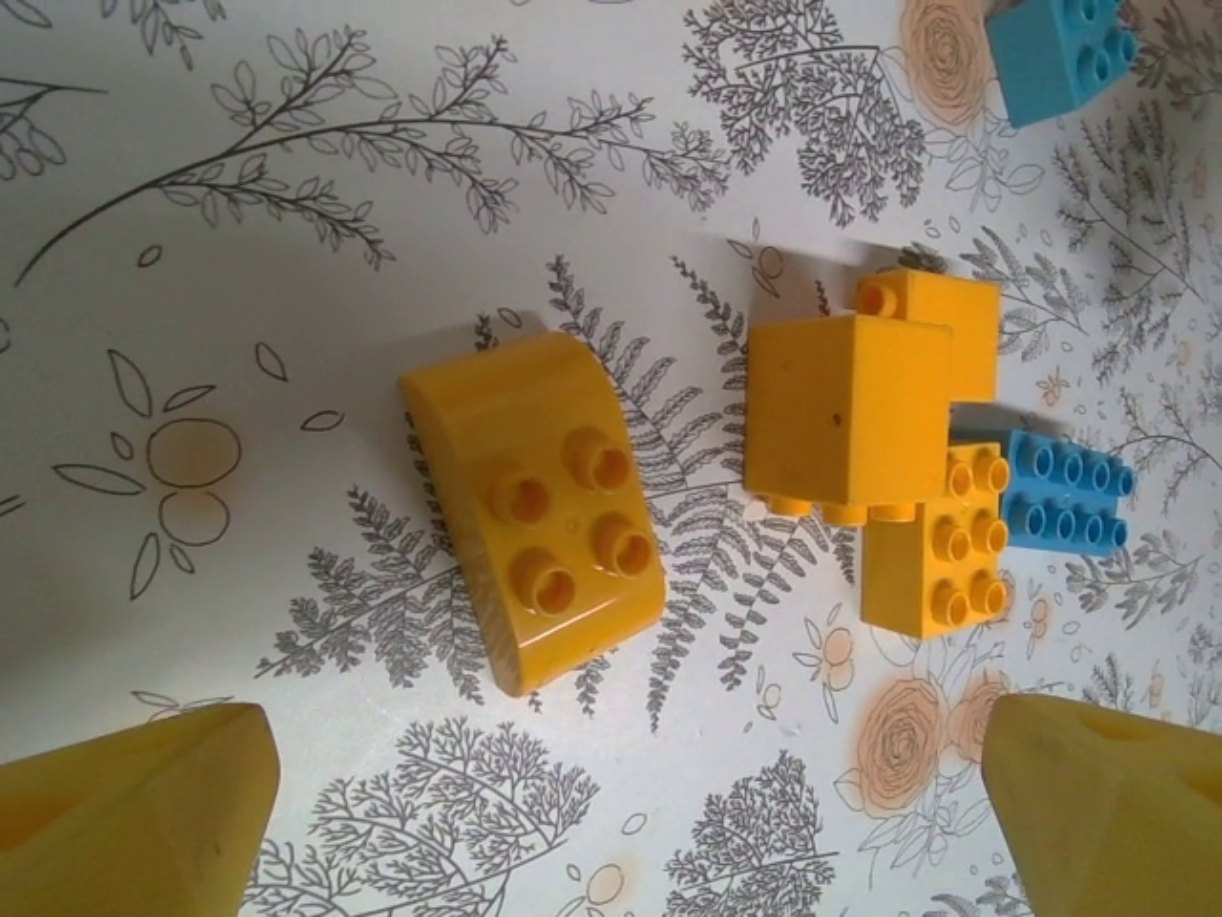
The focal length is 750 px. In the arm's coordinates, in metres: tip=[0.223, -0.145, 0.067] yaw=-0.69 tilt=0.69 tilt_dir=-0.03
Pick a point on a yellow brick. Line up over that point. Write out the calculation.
Yellow brick: pixel (520, 421)
Where the gripper would land: (501, 653)
Error right in the image ≈ 0.003 m
Error up in the image ≈ 0.040 m
Image right, in the arm's axes = (cos(yaw), sin(yaw)) = (cos(-0.69), sin(-0.69)) = (0.771, -0.637)
Image up, in the arm's axes = (-sin(yaw), cos(yaw)) = (0.637, 0.771)
Move = error right × image right + error up × image up = 0.003 × (0.771, -0.637) + 0.040 × (0.637, 0.771) = (0.028, 0.029) m
New position = tip + move = (0.223, -0.145) + (0.028, 0.029) = (0.251, -0.116) m
Length of the move = √(0.028² + 0.029²) = 0.040 m
Lined up to begin with (within 0.02 m)? 0.040 ≥ 0.02, so no
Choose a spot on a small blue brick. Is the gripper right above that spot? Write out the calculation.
Small blue brick: pixel (1058, 48)
Where the gripper would land: (501, 653)
Error right in the image ≈ 0.163 m
Error up in the image ≈ 0.139 m
Image right, in the arm's axes = (cos(yaw), sin(yaw)) = (cos(-0.69), sin(-0.69)) = (0.771, -0.637)
Image up, in the arm's axes = (-sin(yaw), cos(yaw)) = (0.637, 0.771)
Move = error right × image right + error up × image up = 0.163 × (0.771, -0.637) + 0.139 × (0.637, 0.771) = (0.214, 0.003) m
New position = tip + move = (0.223, -0.145) + (0.214, 0.003) = (0.437, -0.142) m
Length of the move = √(0.214² + 0.003²) = 0.214 m
Lined up (within 0.02 m)? 0.214 ≥ 0.02, so no
